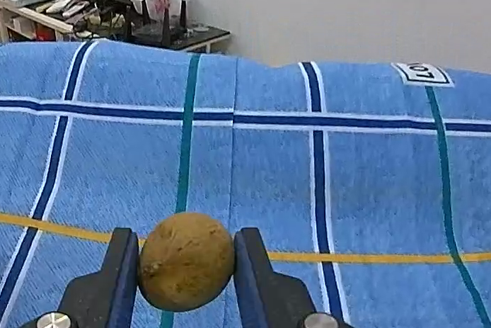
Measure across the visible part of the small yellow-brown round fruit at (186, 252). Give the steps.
Actual size ≈ 2.7 cm
Edges: (186, 212), (186, 310)
Size in pixels = 310 − 212 = 98 px
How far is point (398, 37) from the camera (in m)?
1.077
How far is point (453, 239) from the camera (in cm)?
20.2
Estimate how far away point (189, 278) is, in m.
0.108
